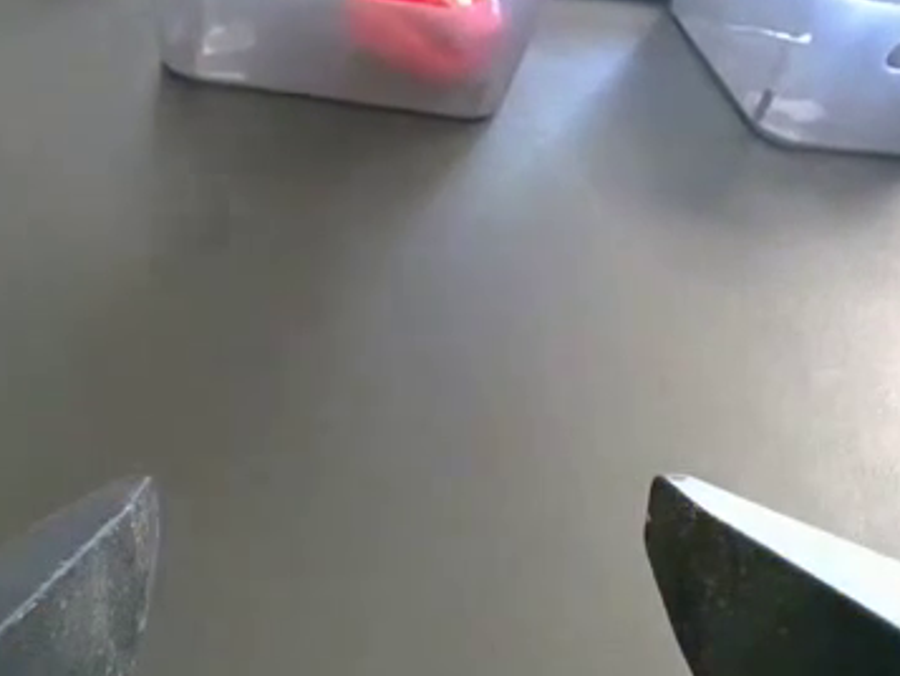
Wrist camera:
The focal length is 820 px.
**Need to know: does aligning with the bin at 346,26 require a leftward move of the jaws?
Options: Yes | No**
Yes

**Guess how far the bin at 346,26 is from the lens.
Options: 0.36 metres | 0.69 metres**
0.36 metres

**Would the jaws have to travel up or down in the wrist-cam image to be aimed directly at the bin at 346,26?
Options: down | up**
up

